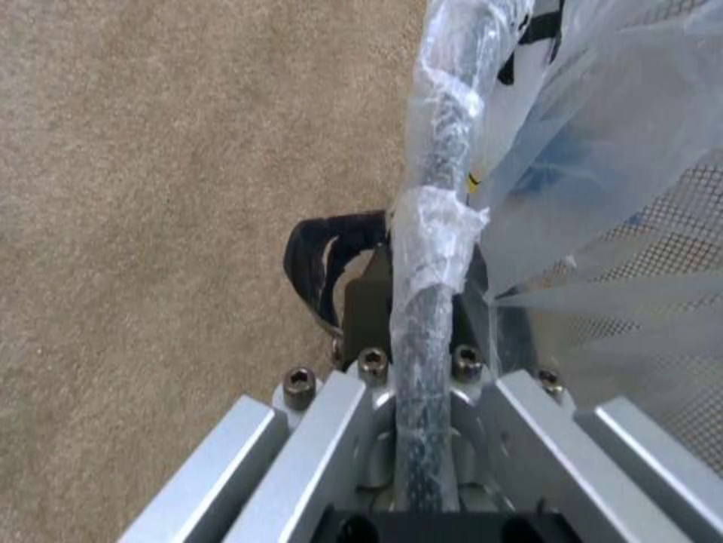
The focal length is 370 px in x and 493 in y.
what's the real distance pixel x=108, y=170 to pixel x=47, y=213
No need to be exact.
~5 cm
Depth of pixel x=108, y=170 from the viewer? No need to be exact.
~32 cm
Estimate how far from the lens pixel x=282, y=216 is. No need to be exact.
~36 cm
Which of these is closer to the viewer: pixel x=445, y=347 or pixel x=226, y=265?
pixel x=445, y=347
